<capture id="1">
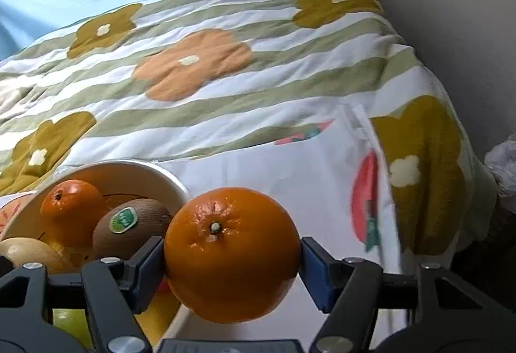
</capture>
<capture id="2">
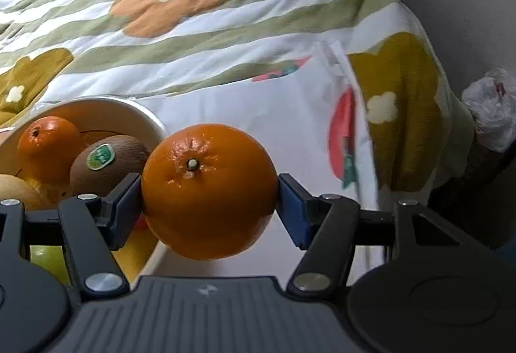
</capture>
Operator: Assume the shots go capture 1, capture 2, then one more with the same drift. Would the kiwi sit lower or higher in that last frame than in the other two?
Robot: higher
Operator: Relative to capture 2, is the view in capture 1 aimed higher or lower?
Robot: higher
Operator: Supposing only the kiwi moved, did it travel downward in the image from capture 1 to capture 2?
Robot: no
